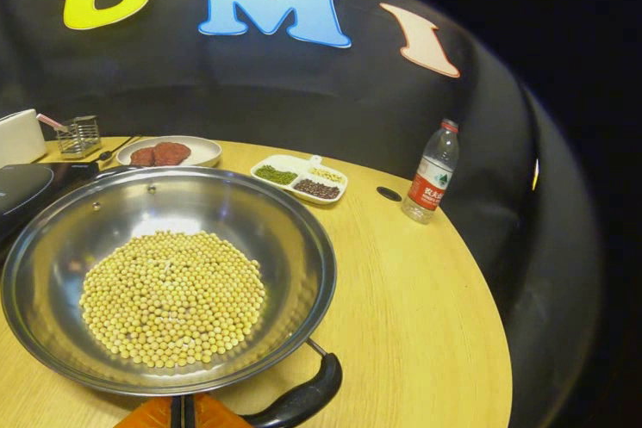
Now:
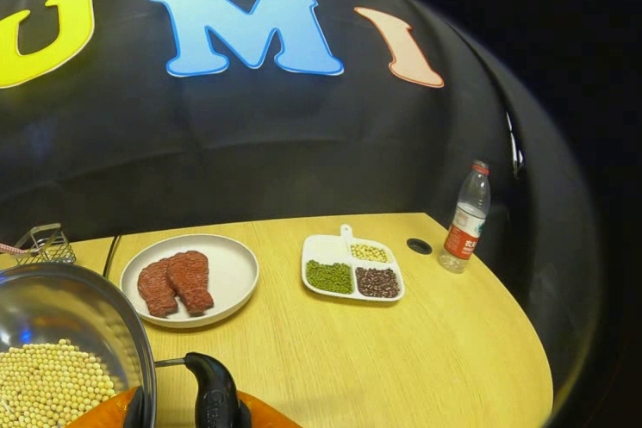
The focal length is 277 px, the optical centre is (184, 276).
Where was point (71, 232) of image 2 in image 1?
[105, 128]
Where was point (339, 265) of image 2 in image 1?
[290, 173]
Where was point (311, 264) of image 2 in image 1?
[266, 167]
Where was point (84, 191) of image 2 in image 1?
[122, 103]
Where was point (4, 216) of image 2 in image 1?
[59, 111]
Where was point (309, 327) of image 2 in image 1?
hidden
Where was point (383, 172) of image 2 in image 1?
[377, 131]
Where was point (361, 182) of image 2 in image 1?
[353, 135]
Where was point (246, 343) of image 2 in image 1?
hidden
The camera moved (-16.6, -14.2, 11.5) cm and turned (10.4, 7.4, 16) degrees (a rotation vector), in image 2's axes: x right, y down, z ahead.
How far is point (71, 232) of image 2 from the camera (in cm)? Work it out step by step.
Same point in image 1: (105, 128)
Lens distortion: too large to triangulate
Depth ≈ 63.6 cm
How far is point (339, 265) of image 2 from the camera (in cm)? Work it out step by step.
Same point in image 1: (290, 173)
Lens distortion: too large to triangulate
Depth ≈ 38.4 cm
